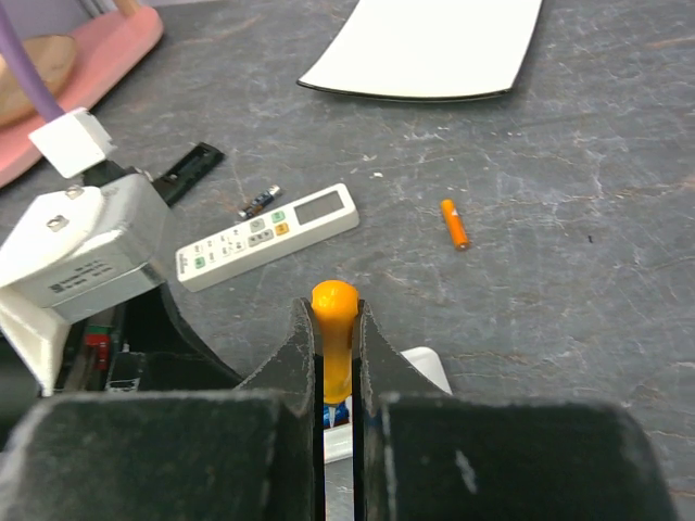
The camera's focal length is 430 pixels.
Getting the remote to the orange battery means moving it which way on screen, right or left? right
Is the remote narrow enough to fit between gripper fingers that open to 9 cm? Write 1 for yes and 0 for no. 1
